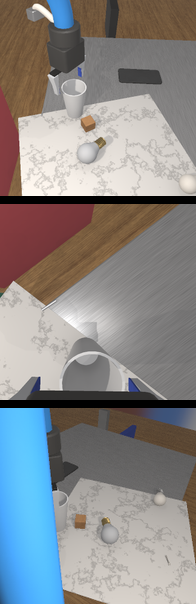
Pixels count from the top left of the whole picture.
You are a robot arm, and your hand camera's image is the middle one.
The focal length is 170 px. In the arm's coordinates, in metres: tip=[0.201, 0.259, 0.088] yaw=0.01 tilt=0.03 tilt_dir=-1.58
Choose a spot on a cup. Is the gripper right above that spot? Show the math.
Cup: pixel (91, 369)
Going straight down, the gripper lands at: (80, 348)
Gap right in the image ~ 0.018 m
Gap up in the image ~ -0.029 m
Image right, in the arm's axes = (cos(yaw), sin(yaw)) = (cos(0.01), sin(0.01)) = (1.000, 0.010)
Image up, in the arm's axes = (-sin(yaw), cos(yaw)) = (-0.010, 1.000)
Move = gap right * image right + gap up * image up = 0.018 * (1.000, 0.010) + (-0.029) * (-0.010, 1.000) = (0.018, -0.029) m
Goal = tip + move = (0.201, 0.259) + (0.018, -0.029) = (0.219, 0.230) m
Distance to move = sqrt(0.018**2 + (-0.029)**2) = 0.034 m
Lined up (within 0.02 m)? 0.034 >= 0.02, so no
